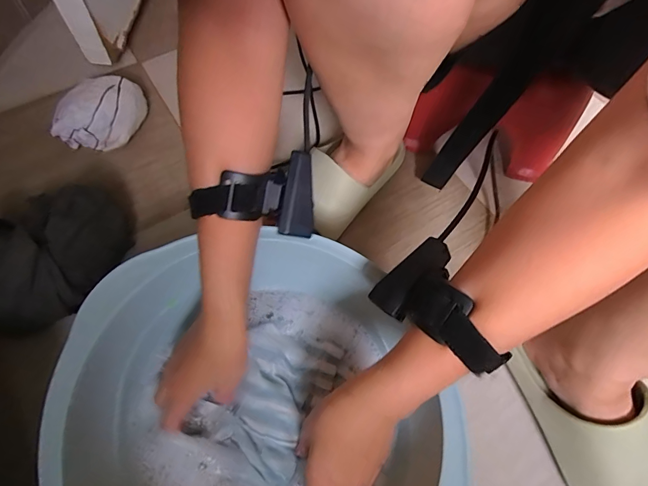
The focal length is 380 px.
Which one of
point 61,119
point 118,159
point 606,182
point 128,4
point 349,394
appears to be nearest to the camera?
point 606,182

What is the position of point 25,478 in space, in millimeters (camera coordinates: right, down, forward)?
(-307, 242, 373)

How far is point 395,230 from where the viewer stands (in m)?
0.505

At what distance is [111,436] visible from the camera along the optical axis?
0.333 meters

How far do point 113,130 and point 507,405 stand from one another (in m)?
0.588

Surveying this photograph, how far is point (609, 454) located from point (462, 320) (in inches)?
9.96

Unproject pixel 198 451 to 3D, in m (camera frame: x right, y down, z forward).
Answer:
(-0.116, 0.191, 0.343)

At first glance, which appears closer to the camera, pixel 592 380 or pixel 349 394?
pixel 349 394

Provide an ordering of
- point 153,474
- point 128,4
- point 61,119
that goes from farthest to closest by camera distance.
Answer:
point 128,4, point 61,119, point 153,474

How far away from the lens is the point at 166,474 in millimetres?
338

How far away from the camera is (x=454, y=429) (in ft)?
0.992

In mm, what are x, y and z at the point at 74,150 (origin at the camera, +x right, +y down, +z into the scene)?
(-368, -137, 540)

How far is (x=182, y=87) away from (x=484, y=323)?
0.247 meters

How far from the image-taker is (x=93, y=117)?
18.88 inches

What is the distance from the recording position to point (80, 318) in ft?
1.010

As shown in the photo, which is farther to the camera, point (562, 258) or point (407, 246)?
point (407, 246)

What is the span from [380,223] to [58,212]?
14.68 inches

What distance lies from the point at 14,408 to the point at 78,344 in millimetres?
178

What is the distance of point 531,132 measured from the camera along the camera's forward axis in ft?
1.687

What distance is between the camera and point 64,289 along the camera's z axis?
383mm

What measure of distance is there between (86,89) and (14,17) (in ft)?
0.867

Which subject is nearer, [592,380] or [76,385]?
[76,385]

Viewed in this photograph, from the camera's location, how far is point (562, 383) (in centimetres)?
37.7
